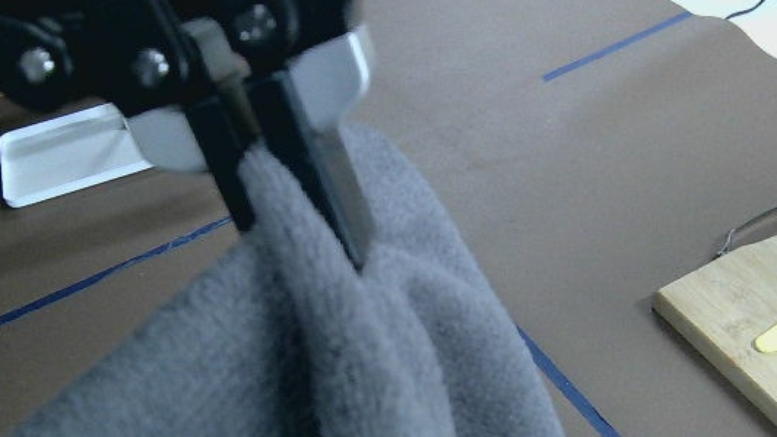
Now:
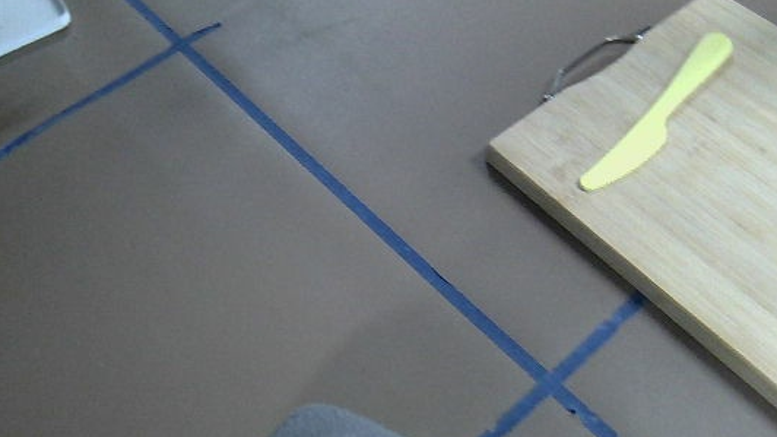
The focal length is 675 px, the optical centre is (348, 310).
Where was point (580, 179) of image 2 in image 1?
[755, 339]
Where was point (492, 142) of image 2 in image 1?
[661, 290]
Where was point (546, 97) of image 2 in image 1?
[719, 253]
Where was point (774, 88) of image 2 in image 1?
out of view
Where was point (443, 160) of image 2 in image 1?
[608, 300]
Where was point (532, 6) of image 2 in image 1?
[704, 164]
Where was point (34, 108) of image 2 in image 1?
[220, 203]
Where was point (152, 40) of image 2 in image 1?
hidden
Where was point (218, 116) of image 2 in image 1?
hidden
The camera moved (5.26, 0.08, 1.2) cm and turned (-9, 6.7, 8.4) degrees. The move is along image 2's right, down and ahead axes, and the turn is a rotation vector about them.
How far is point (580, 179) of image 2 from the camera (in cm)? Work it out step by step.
Same point in image 1: (755, 339)
Lens distortion: small
Without the rotation = (755, 339) rotated by (9, -6.7, -8.4) degrees = (651, 183)
Disparity in x = 651 − 580 = 71 px
Pixels from centre = 651 − 348 = 303 px
Depth = (focal length × move right − pixels from centre × move ahead) / disparity = (675 × 5.26 − 303 × 1.2) / 71 = (3550.5 − 363.6) / 71 = 3186.9 / 71 = 44.9 cm
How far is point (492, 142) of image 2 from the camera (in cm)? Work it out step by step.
Same point in image 1: (661, 290)
Lens distortion: small
Without the rotation = (661, 290) rotated by (9, -6.7, -8.4) degrees = (562, 147)
Disparity in x = 562 − 492 = 70 px
Pixels from centre = 562 − 348 = 214 px
Depth = (focal length × move right − pixels from centre × move ahead) / disparity = (675 × 5.26 − 214 × 1.2) / 70 = (3550.5 − 256.8) / 70 = 3293.7 / 70 = 47.1 cm
